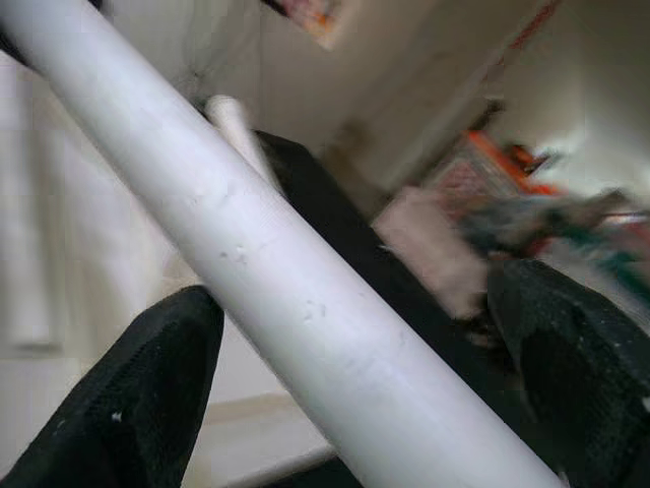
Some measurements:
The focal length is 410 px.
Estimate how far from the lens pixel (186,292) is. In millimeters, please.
84 millimeters.

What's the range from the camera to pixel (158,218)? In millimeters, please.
87 millimeters.

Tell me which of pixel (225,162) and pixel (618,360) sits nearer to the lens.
Pixel (618,360).

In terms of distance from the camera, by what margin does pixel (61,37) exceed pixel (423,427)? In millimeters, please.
29 millimeters.

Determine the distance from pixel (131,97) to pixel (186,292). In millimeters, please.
45 millimeters.

